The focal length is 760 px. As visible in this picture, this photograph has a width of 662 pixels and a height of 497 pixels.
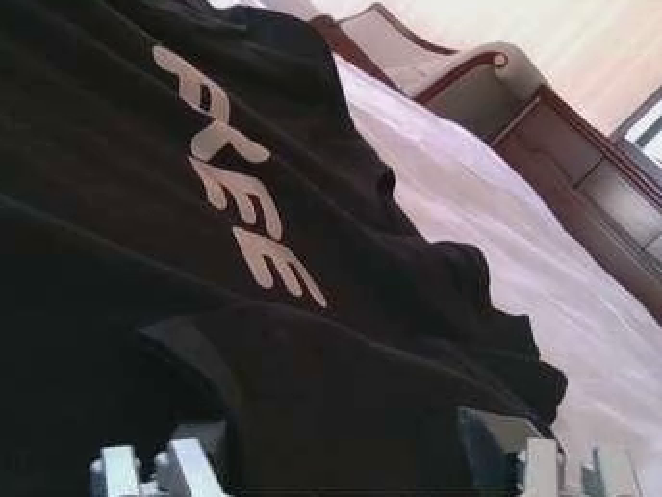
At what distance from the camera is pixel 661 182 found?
3191mm

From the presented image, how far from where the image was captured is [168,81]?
0.348 metres

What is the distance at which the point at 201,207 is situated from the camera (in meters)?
0.296

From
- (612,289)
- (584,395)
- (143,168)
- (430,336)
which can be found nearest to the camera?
(143,168)

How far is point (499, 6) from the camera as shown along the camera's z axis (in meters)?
3.647

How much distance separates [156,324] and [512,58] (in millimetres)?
2849

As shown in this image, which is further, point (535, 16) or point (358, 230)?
point (535, 16)

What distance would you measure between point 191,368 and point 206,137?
161 millimetres

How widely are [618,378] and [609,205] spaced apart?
2360 mm

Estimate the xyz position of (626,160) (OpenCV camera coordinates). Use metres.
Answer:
(1.108, -0.328, 2.851)

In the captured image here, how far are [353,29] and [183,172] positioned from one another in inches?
146.81

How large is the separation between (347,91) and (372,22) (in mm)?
3196

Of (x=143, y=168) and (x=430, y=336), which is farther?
(x=430, y=336)

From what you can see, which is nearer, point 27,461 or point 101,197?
point 27,461

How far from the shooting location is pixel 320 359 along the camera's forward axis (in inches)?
9.71

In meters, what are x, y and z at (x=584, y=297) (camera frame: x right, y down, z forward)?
(0.291, 0.057, 0.873)

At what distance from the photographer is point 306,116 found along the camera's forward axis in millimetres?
516

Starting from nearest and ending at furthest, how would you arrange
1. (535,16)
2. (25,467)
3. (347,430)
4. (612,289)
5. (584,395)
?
1. (25,467)
2. (347,430)
3. (584,395)
4. (612,289)
5. (535,16)

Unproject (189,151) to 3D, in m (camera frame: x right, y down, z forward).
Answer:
(-0.062, -0.042, 0.329)

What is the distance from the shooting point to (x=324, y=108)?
1.783 ft

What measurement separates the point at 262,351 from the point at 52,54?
0.482 ft

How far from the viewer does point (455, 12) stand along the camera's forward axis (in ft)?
12.303

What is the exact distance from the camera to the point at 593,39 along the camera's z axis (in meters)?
3.412
